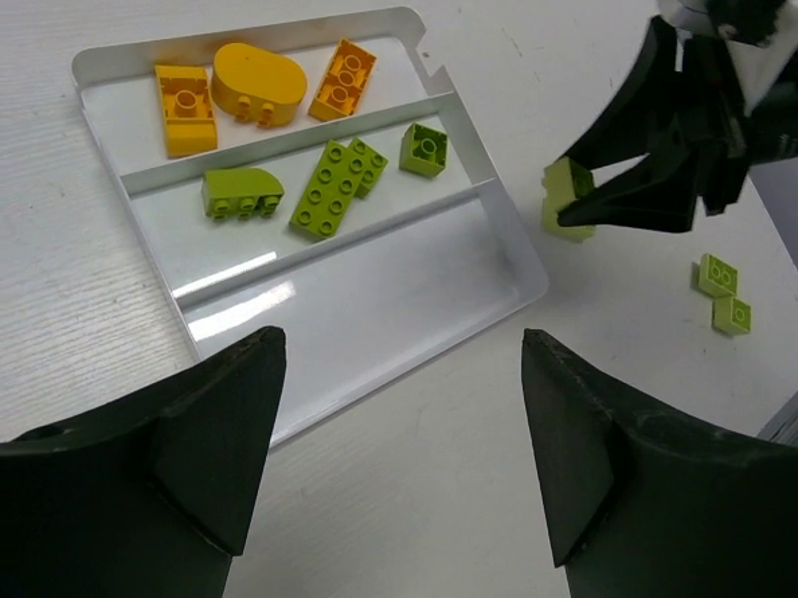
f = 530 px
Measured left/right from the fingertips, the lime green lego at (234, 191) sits 11.5 centimeters to the left.
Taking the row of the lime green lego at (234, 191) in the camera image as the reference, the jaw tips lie below it.
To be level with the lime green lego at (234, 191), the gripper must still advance 17.5 centimeters.
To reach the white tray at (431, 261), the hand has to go right.
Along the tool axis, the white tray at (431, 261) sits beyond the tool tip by 19.8 centimeters.
